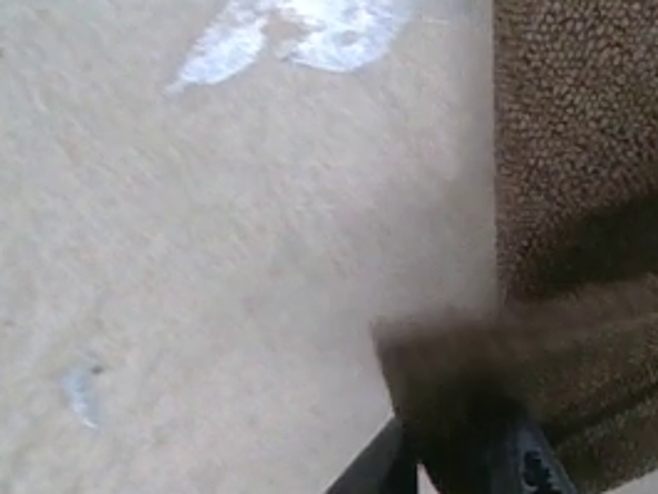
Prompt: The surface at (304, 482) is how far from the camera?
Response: 17.2cm.

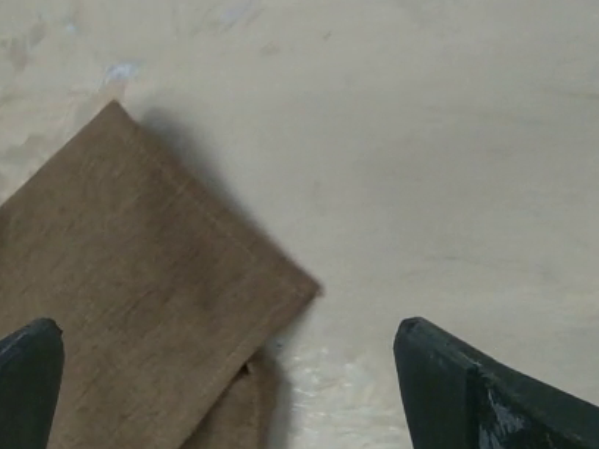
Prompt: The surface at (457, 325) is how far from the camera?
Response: 25.5cm.

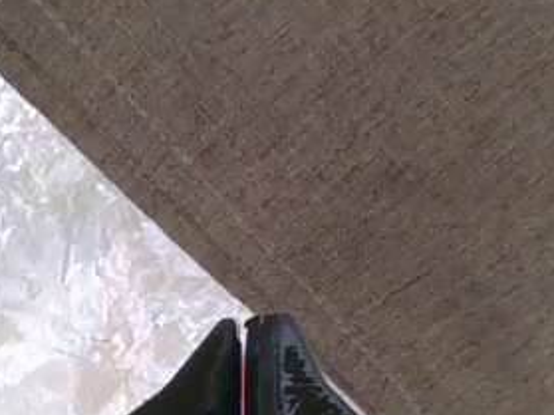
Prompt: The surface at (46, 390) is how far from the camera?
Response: 20.2cm.

